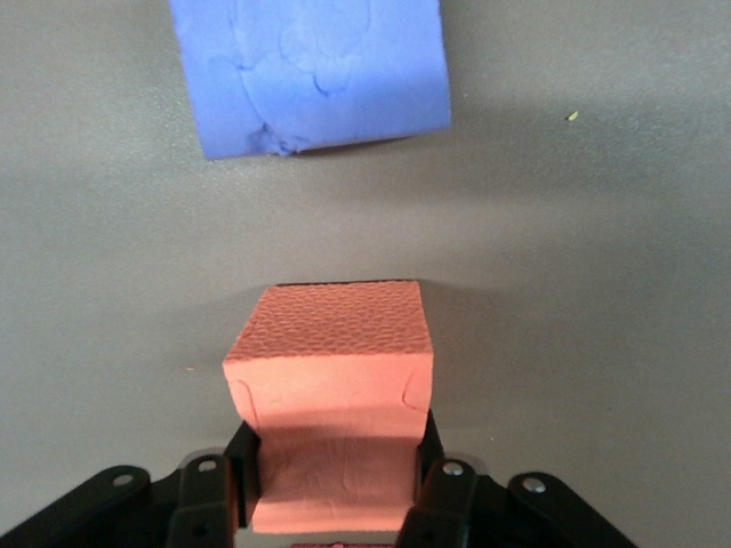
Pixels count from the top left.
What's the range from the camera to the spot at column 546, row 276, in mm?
175 mm
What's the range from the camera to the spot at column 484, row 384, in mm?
190 mm
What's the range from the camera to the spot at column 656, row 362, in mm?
184 mm
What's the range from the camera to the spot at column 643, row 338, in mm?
181 mm
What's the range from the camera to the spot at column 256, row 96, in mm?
103 mm
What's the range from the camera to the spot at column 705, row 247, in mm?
168 mm
